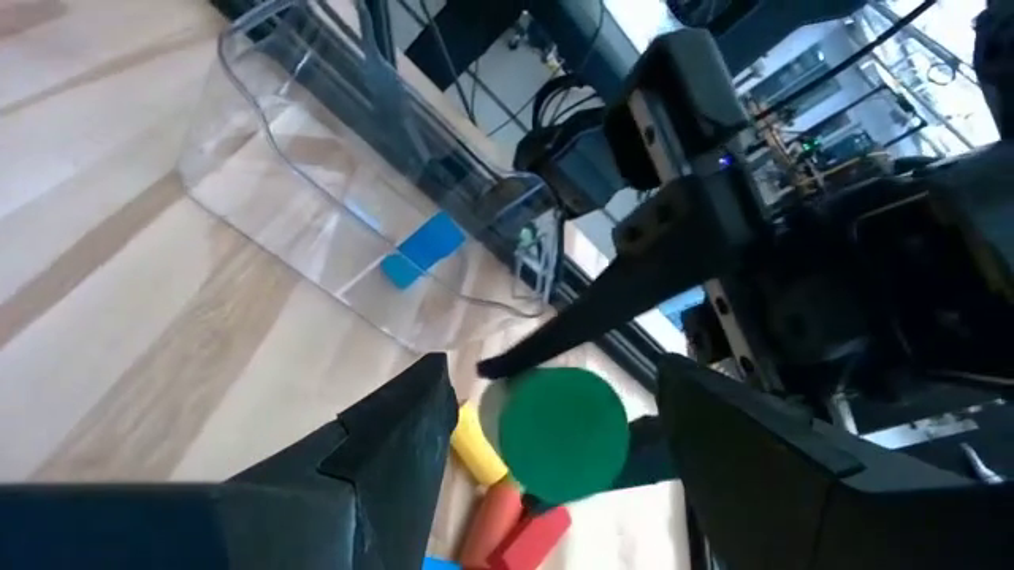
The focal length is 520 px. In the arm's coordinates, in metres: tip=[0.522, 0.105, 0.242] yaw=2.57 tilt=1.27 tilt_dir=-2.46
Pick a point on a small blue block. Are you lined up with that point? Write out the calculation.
Small blue block: at (431, 244)
Going straight down, the gripper lands at: (522, 400)
Error right in the picture ≈ 0.069 m, after correcting for the viewing angle (in raw pixels, the point is left of the landing spot)
Error up in the picture ≈ 0.246 m
Picture right, in the arm's axes = (cos(yaw), sin(yaw)) = (cos(2.57), sin(2.57)) = (-0.841, 0.541)
Picture up, in the arm's axes = (-sin(yaw), cos(yaw)) = (-0.541, -0.841)
Move = error right · picture right + error up · picture up = 0.069 · (-0.841, 0.541) + 0.246 · (-0.541, -0.841) = (-0.191, -0.170) m
New position = tip + move = (0.522, 0.105) + (-0.191, -0.170) = (0.331, -0.065) m
Distance to move = √((-0.191)² + (-0.170)²) = 0.256 m
Lined up (within 0.02 m)? 0.256 ≥ 0.02, so no
